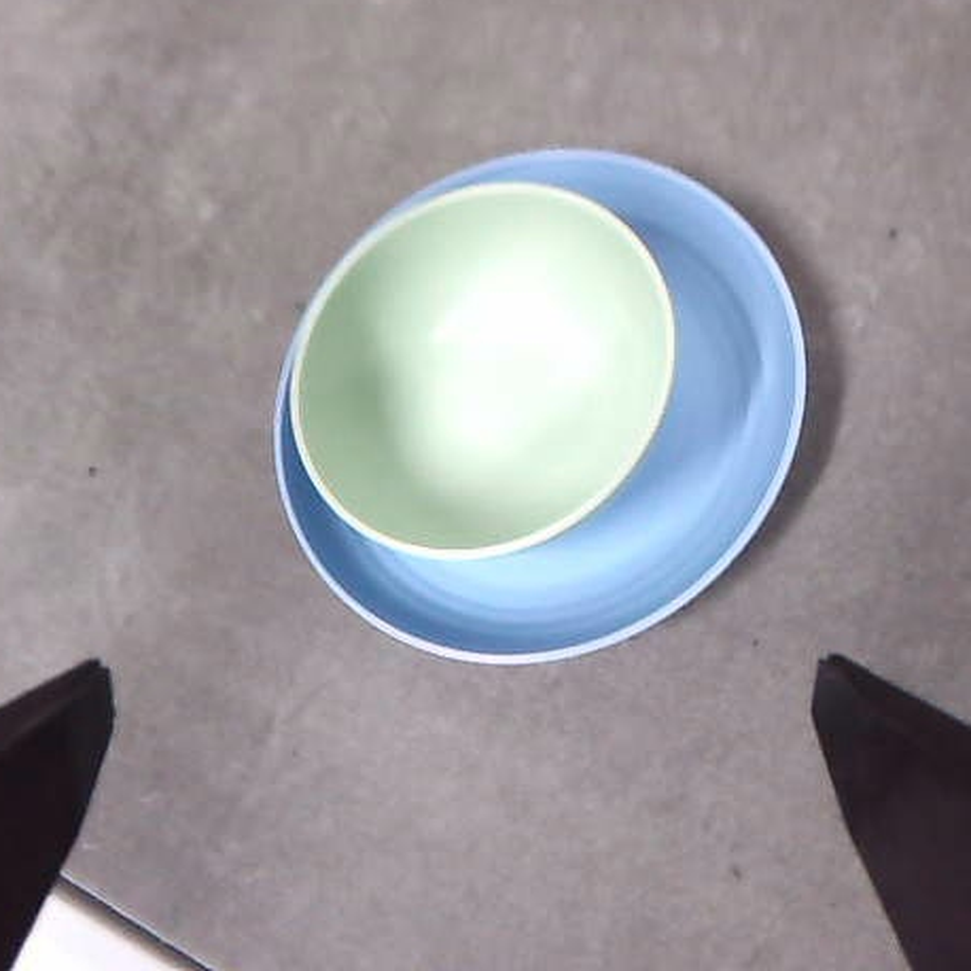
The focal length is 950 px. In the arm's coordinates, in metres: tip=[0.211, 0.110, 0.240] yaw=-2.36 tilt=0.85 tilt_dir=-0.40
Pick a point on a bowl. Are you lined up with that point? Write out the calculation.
Bowl: at (484, 365)
Going straight down, the gripper lands at: (724, 797)
Error right in the picture ≈ -0.071 m
Error up in the picture ≈ 0.155 m
Picture right, in the arm's axes = (cos(yaw), sin(yaw)) = (cos(-2.36), sin(-2.36)) = (-0.710, -0.704)
Picture up, in the arm's axes = (-sin(yaw), cos(yaw)) = (0.704, -0.710)
Move = error right * picture right + error up * picture up = -0.071 * (-0.710, -0.704) + 0.155 * (0.704, -0.710) = (0.160, -0.060) m
New position = tip + move = (0.211, 0.110) + (0.160, -0.060) = (0.371, 0.050) m
Length of the move = sqrt(0.160^2 + (-0.060)^2) = 0.171 m
Lined up (within 0.02 m)? 0.171 >= 0.02, so no
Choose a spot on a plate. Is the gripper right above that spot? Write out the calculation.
Plate: at (732, 408)
Going straight down, the gripper lands at: (724, 797)
Error right in the picture ≈ 0.017 m
Error up in the picture ≈ 0.132 m
Picture right, in the arm's axes = (cos(yaw), sin(yaw)) = (cos(-2.36), sin(-2.36)) = (-0.710, -0.704)
Picture up, in the arm's axes = (-sin(yaw), cos(yaw)) = (0.704, -0.710)
Move = error right * picture right + error up * picture up = 0.017 * (-0.710, -0.704) + 0.132 * (0.704, -0.710) = (0.081, -0.106) m
New position = tip + move = (0.211, 0.110) + (0.081, -0.106) = (0.292, 0.004) m
Length of the move = sqrt(0.081^2 + (-0.106)^2) = 0.133 m
Lined up (within 0.02 m)? 0.133 >= 0.02, so no
